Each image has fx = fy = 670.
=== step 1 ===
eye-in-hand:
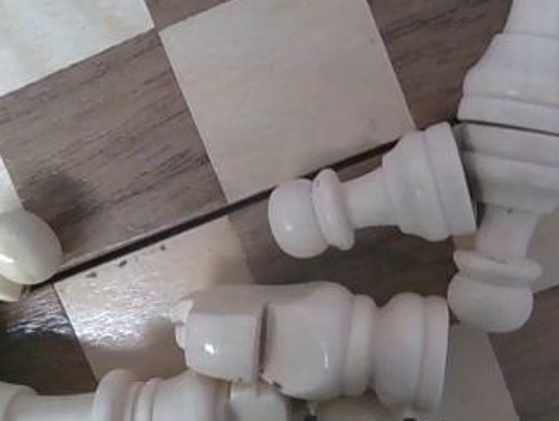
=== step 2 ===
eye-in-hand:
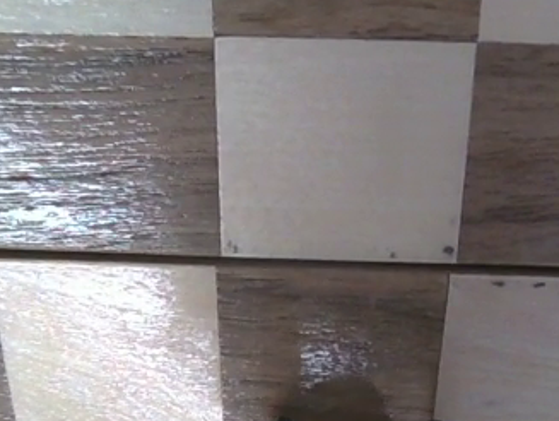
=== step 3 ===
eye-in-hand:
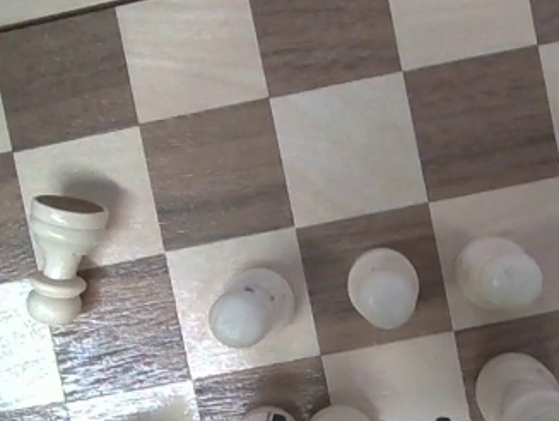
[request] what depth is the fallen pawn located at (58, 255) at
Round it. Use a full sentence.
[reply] The estimated depth of the fallen pawn located at (58, 255) from the camera is 0.15 m.
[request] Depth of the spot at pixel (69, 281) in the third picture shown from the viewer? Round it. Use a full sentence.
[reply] The distance between the camera and the spot at pixel (69, 281) in the third picture shown comes out to 0.15 m.
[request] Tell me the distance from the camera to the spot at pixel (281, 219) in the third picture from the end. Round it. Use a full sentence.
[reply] The depth of the spot at pixel (281, 219) in the third picture from the end is 0.09 m.
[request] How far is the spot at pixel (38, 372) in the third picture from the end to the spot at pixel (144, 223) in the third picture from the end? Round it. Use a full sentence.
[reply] From the spot at pixel (38, 372) in the third picture from the end to the spot at pixel (144, 223) in the third picture from the end it is 0.03 m.
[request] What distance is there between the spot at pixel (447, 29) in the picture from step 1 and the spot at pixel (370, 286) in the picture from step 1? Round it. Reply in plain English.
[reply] Straight-line distance, the spot at pixel (447, 29) in the picture from step 1 to the spot at pixel (370, 286) in the picture from step 1: 0.04 m.
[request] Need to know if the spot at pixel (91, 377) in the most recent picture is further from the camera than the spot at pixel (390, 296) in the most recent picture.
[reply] Yes.
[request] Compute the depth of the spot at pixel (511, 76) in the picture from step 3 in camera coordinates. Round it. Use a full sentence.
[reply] The estimated depth of the spot at pixel (511, 76) in the picture from step 3 from the camera is 0.15 m.
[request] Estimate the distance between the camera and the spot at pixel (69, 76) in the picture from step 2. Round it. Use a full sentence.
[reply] The spot at pixel (69, 76) in the picture from step 2 sits 0.08 m from the camera.
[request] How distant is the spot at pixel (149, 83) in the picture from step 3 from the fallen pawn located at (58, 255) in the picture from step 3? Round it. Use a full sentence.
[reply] The spot at pixel (149, 83) in the picture from step 3 lies at a distance from the fallen pawn located at (58, 255) in the picture from step 3 of about 0.04 m.
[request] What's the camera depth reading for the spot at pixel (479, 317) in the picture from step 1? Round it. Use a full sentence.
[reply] The distance from the camera to the spot at pixel (479, 317) in the picture from step 1 is 0.09 m.
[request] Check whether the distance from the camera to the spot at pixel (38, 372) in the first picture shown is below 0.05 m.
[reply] No.
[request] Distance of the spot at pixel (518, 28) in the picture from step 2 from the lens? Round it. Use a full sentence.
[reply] The spot at pixel (518, 28) in the picture from step 2 sits 0.08 m from the camera.
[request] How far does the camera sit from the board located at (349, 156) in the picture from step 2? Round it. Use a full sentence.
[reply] The board located at (349, 156) in the picture from step 2 is at a depth of 0.08 m.
